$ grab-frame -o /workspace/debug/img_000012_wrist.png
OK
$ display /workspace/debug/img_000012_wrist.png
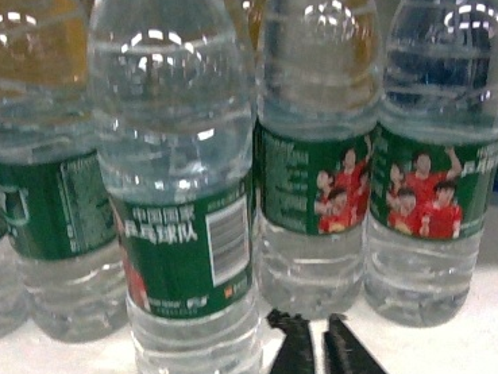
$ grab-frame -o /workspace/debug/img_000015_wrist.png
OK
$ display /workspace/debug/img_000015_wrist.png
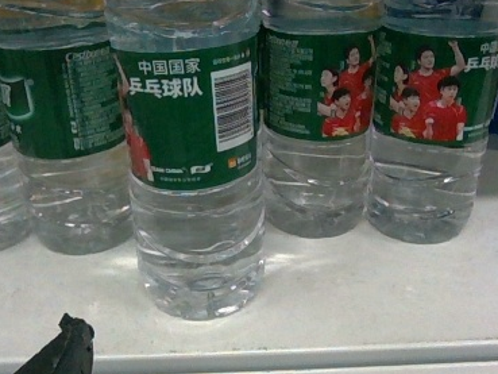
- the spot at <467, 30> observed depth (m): 0.252
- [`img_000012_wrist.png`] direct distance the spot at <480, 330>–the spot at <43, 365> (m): 0.244
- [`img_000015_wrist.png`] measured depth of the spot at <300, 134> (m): 0.284
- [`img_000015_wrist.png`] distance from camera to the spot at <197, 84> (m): 0.195
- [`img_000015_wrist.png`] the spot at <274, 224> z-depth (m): 0.327
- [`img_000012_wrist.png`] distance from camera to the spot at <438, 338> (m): 0.298
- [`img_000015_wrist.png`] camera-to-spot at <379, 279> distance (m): 0.280
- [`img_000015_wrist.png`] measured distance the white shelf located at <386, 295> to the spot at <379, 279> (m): 0.013
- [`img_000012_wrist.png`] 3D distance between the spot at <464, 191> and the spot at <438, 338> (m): 0.092
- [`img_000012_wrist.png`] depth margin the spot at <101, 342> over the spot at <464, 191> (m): 0.043
